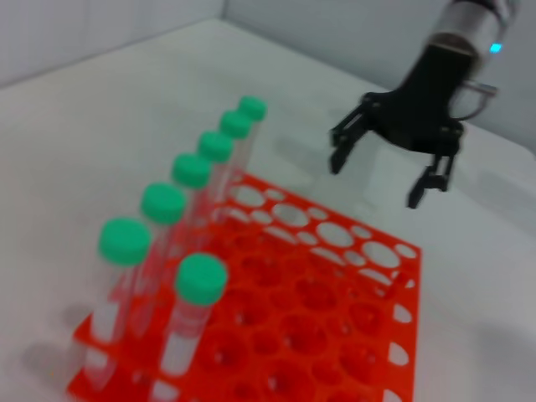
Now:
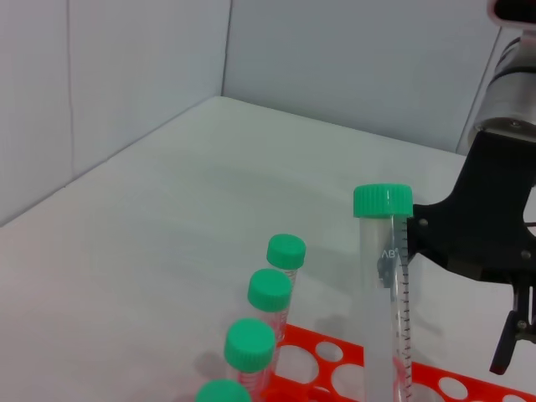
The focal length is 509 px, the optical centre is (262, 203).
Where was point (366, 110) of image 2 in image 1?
[350, 53]
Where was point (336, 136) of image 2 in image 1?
[319, 70]
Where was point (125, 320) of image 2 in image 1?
[119, 163]
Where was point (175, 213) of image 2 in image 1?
[168, 101]
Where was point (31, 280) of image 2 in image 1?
[45, 123]
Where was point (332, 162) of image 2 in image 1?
[312, 89]
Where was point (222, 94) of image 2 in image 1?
[223, 16]
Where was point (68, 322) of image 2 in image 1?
[74, 156]
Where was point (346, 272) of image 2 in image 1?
[304, 168]
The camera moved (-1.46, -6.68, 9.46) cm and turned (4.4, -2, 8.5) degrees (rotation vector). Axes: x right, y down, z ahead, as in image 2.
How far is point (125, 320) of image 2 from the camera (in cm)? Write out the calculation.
Match in image 1: (119, 163)
Lens distortion: small
With the camera's turn undone = (119, 163) rotated by (-4.4, 2, -8.5) degrees = (137, 222)
Parallax in y = 222 − 320 = -98 px
Pixels from centre = 222 − 203 = 19 px
Depth = (focal length × move down − pixels from centre × move ahead) / parallax = (509 × (-6.68) − 19 × 9.46) / (-98) = (-3400.12 − 179.74) / (-98) = -3579.86 / (-98) = 36.5 cm
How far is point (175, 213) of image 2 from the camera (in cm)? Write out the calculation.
Match in image 1: (168, 101)
Lens distortion: small
With the camera's turn undone = (168, 101) rotated by (-4.4, 2, -8.5) degrees = (176, 155)
Parallax in y = 155 − 213 = -58 px
Pixels from centre = 155 − 203 = -48 px
Depth = (focal length × move down − pixels from centre × move ahead) / parallax = (509 × (-6.68) − (-48) × 9.46) / (-58) = (-3400.12 − (-454.08)) / (-58) = -2946.04 / (-58) = 50.8 cm
